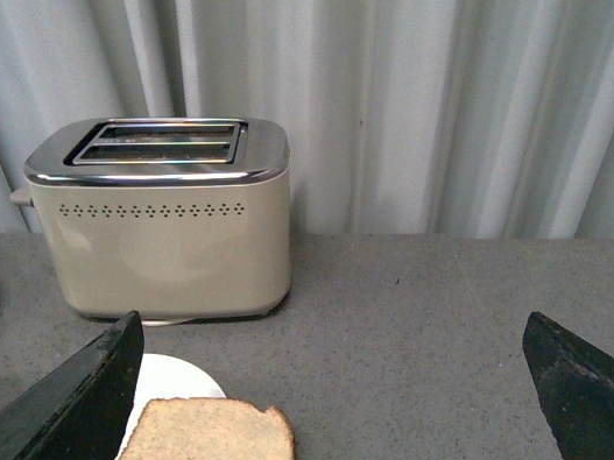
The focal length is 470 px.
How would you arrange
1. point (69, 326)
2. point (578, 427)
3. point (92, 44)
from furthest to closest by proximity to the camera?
point (92, 44) → point (69, 326) → point (578, 427)

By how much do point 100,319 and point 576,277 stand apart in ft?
1.877

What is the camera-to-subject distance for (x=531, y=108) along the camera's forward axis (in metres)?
0.579

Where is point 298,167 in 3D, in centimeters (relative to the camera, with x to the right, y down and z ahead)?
(-1.2, -8.7, 63.8)

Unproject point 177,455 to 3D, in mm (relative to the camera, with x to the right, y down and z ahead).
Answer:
(-98, 172, 350)

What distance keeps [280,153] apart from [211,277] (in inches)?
5.58

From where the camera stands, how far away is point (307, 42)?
1.774 ft

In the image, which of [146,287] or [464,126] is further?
[464,126]

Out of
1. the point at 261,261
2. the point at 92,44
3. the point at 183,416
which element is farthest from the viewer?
the point at 92,44

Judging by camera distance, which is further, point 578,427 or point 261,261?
point 261,261

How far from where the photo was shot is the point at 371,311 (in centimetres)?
52.7

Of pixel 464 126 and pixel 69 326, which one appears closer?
pixel 69 326

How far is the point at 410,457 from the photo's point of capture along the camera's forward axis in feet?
1.245

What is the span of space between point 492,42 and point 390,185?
0.221m

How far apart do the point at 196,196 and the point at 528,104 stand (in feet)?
1.391

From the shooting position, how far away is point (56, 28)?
509 millimetres

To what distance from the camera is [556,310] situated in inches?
21.18

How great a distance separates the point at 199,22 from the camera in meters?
0.538

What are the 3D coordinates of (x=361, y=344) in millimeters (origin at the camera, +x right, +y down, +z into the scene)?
(56, 118, 485)

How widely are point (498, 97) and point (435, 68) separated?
0.350 feet

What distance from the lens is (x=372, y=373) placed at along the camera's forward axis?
45.2 centimetres

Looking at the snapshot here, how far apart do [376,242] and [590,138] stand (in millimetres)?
298

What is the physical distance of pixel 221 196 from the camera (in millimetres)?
415
